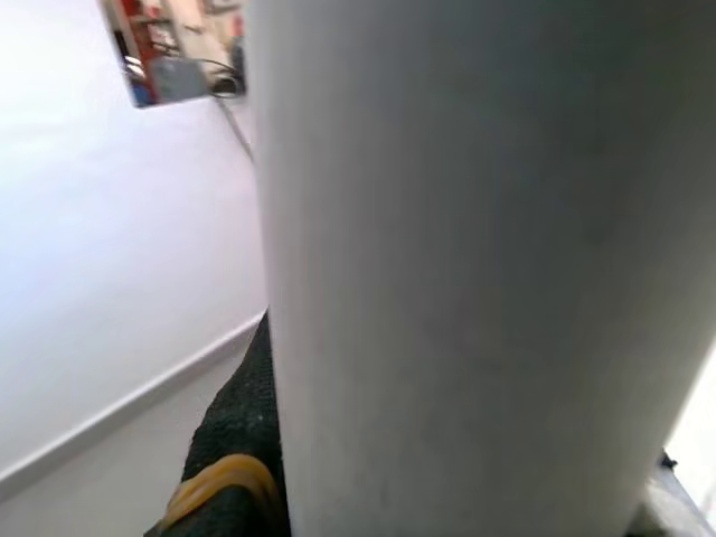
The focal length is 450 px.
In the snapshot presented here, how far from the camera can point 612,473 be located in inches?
2.43

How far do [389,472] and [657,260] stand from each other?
4.0 centimetres

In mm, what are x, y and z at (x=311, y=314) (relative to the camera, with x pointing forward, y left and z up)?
(55, 6, -7)

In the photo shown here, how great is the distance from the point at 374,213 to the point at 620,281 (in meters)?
0.027

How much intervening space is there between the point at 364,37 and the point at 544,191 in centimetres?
2.3

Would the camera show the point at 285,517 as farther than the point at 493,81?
Yes

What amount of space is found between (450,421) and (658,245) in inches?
1.14

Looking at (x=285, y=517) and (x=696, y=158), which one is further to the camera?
(x=285, y=517)

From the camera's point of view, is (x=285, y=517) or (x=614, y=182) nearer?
(x=614, y=182)

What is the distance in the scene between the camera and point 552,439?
5.6 centimetres

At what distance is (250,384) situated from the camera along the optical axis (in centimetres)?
7.0

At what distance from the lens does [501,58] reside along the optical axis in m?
0.043

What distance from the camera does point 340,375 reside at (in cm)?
5.6

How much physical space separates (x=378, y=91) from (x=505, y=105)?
1.2 centimetres

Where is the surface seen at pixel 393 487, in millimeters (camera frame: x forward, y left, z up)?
(59, -5, -30)

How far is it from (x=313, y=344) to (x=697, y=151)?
45 millimetres

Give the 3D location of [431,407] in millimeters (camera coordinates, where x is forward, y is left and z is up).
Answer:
(52, -8, -17)

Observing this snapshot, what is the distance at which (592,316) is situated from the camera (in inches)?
1.91

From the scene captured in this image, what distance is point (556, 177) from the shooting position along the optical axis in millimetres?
43

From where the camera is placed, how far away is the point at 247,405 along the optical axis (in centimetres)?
6.8

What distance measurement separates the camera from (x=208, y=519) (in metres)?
0.057
